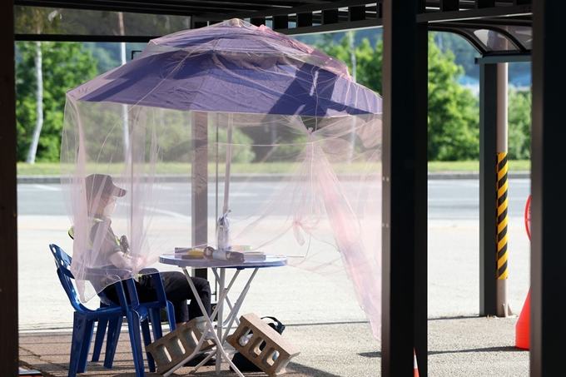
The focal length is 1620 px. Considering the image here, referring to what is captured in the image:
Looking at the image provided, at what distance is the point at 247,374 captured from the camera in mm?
11181

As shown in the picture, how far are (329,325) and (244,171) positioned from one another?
366 cm

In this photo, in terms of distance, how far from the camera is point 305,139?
10.9 m

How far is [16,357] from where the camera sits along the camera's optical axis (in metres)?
5.60

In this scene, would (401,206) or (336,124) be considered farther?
(336,124)

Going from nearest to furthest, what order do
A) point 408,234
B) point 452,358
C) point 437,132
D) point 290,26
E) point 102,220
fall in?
1. point 408,234
2. point 102,220
3. point 452,358
4. point 290,26
5. point 437,132

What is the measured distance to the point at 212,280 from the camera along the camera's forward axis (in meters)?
18.4

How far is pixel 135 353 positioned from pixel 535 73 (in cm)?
596

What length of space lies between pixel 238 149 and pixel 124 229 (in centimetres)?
109

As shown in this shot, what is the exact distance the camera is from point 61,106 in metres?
58.1

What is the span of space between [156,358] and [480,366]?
236 centimetres

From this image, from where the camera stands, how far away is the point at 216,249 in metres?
11.0

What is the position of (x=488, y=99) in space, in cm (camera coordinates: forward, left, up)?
(1501, -190, 83)

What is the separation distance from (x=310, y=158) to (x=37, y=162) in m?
45.5

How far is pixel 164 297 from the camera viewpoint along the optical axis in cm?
1105

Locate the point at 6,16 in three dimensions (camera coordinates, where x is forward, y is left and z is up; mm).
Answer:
(5607, 959, 597)

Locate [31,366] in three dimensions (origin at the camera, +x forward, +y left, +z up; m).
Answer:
(11.22, 1.75, -1.24)

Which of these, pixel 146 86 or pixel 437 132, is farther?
pixel 437 132

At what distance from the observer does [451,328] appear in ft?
46.5

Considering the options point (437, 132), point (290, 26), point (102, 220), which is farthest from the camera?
point (437, 132)

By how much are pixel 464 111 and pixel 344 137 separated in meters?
51.0

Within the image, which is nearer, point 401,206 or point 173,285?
point 401,206

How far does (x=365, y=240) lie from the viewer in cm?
1053
